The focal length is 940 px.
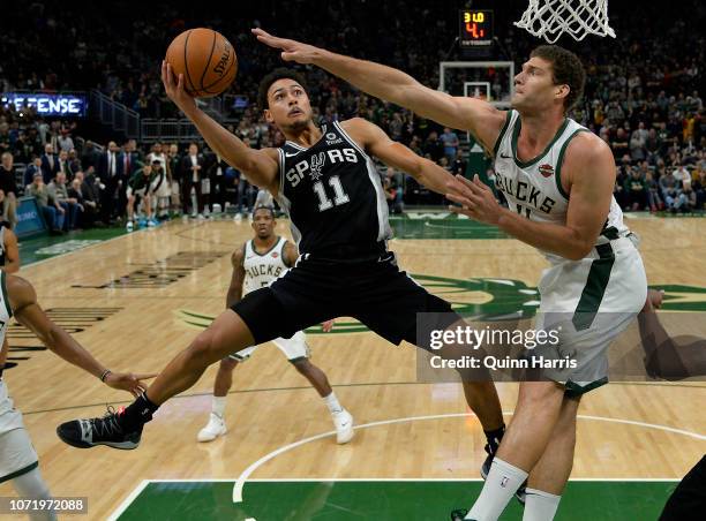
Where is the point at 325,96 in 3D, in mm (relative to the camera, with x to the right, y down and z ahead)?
(-815, -4942, 28172)

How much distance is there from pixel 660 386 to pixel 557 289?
4.53 m

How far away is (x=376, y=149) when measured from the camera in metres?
4.91

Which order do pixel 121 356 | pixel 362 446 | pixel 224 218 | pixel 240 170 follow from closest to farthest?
pixel 240 170 < pixel 362 446 < pixel 121 356 < pixel 224 218

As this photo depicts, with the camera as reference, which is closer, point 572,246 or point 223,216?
point 572,246

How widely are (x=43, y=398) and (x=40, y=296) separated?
490cm

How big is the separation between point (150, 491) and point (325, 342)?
4.24m

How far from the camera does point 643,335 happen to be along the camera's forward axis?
16.0 feet

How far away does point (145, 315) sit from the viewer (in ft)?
37.8

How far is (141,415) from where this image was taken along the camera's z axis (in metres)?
4.63

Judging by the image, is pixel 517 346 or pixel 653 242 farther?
pixel 653 242

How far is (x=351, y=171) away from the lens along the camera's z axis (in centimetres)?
481

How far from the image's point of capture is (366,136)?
16.1ft

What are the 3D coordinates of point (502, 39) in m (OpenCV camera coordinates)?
(5.09, -7.53, 31.95)

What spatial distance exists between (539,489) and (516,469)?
252mm

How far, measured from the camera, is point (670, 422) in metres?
7.23

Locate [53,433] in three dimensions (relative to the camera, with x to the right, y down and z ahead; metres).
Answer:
(-2.27, 1.31, 7.09)

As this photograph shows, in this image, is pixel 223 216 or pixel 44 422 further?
pixel 223 216

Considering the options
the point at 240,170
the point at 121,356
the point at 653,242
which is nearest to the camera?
the point at 240,170

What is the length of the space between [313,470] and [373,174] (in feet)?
7.80

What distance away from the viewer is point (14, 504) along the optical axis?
506 centimetres

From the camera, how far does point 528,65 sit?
4.13m

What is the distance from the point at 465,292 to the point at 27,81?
58.9 feet
